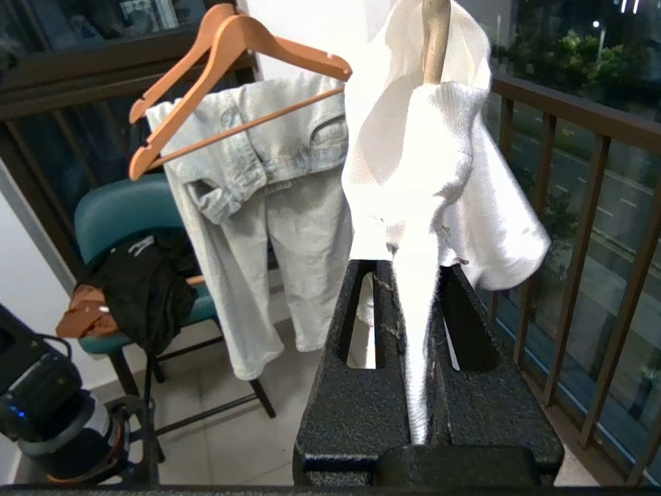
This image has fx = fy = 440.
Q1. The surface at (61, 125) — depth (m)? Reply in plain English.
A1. From where the picture was taken, the surface at (61, 125) is about 1.43 metres away.

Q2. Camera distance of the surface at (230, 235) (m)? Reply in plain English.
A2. The camera sees the surface at (230, 235) at a depth of 1.08 metres.

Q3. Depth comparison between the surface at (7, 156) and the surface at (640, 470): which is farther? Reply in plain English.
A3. As for the surface at (7, 156) and the surface at (640, 470), the farther away is the surface at (7, 156).

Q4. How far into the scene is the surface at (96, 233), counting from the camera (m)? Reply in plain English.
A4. The camera is separated from the surface at (96, 233) by 1.46 metres.

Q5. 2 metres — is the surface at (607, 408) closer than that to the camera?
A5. yes

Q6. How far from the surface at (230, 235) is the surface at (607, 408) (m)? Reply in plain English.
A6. Between the surface at (607, 408) and the surface at (230, 235), the distance is 0.96 metres.

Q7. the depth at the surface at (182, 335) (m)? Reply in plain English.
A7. The surface at (182, 335) is at a depth of 1.88 metres.

